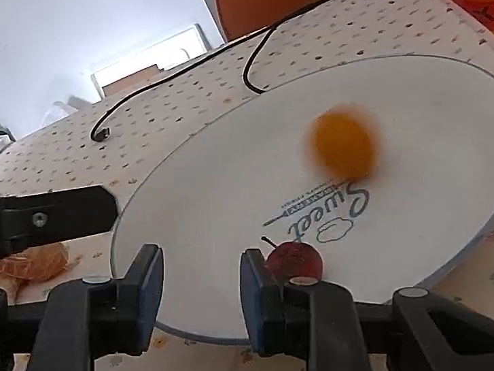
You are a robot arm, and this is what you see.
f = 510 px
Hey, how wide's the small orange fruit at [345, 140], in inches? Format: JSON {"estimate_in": 1.5}
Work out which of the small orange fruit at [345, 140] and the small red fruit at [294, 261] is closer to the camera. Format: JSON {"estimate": "small red fruit"}
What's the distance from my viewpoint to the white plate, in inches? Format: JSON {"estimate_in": 10.9}
